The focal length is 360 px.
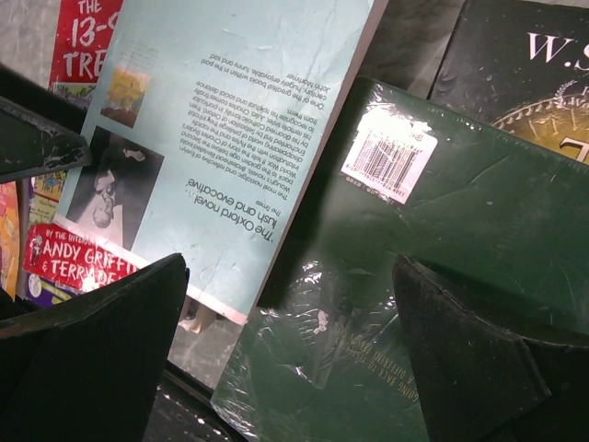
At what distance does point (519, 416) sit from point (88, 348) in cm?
9.0

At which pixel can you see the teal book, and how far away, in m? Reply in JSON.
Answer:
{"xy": [221, 120], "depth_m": 0.178}

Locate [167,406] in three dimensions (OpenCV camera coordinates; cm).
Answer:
(-11.2, 15.6, 29.8)

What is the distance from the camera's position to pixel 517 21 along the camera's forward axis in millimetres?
153

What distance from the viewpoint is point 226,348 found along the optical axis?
265 mm

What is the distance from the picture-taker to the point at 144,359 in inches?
4.33

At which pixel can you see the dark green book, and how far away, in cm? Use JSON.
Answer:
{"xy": [407, 230], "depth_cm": 16.3}

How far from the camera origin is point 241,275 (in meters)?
0.18

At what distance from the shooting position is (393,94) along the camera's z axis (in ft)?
0.54

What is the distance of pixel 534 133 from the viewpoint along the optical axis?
5.95 inches

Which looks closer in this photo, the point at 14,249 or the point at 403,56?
the point at 403,56

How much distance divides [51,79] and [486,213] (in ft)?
0.92

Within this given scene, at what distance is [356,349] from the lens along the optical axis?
0.18m

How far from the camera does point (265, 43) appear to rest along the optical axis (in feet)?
0.55

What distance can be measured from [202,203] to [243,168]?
0.03m

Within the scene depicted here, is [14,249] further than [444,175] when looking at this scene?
Yes

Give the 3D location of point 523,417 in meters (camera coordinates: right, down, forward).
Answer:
(0.040, 0.036, 0.065)

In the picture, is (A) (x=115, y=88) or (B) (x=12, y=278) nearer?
(A) (x=115, y=88)
